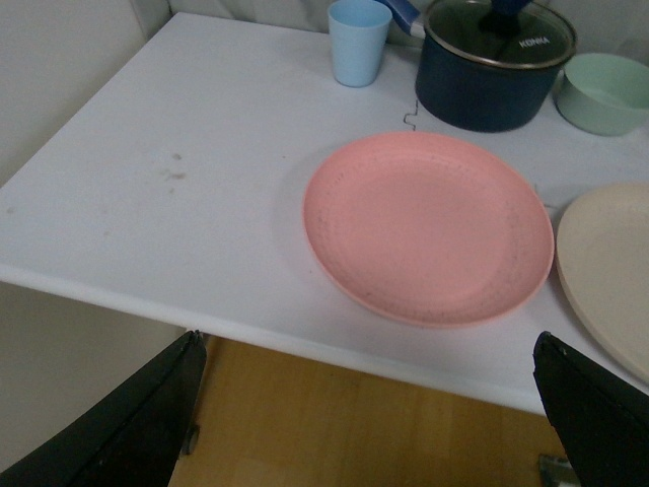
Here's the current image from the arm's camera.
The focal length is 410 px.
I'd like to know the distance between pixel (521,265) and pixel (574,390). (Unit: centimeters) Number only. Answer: 29.8
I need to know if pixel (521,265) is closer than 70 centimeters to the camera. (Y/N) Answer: Y.
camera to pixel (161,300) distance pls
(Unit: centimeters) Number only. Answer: 33.7
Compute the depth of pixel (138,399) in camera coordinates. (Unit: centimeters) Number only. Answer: 7.4
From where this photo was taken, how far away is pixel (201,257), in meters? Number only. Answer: 0.366
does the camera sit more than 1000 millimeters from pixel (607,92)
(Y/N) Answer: N.
